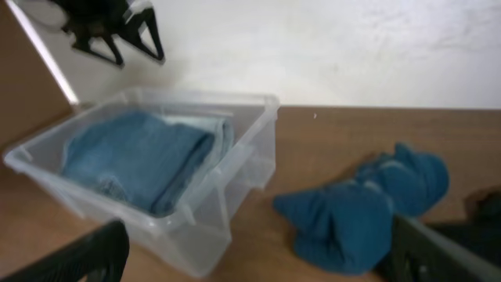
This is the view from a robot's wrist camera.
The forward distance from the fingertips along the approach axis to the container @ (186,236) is 134 mm.
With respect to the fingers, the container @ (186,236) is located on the left.
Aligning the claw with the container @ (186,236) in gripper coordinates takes 67 mm to the left and 137 mm down.
